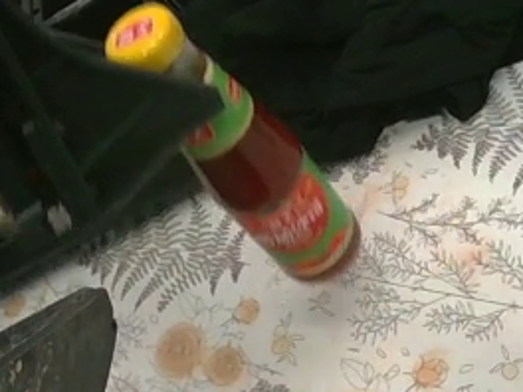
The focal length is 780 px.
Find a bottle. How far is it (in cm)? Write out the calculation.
Position in the image: (248, 159)
Opposite edges: (198, 173), (267, 110)
Span in the image = √((267 − 198)² + (173 − 110)²) = 93 px
Real span ≈ 4.4 cm
Distance = focal length × real span ÷ span in the image = 780 × 4.4 ÷ 93 = 36.9 cm
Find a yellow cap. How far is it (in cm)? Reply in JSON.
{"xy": [147, 38], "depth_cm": 31.6}
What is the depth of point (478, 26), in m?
0.495
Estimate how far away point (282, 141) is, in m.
0.382
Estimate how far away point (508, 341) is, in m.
0.449
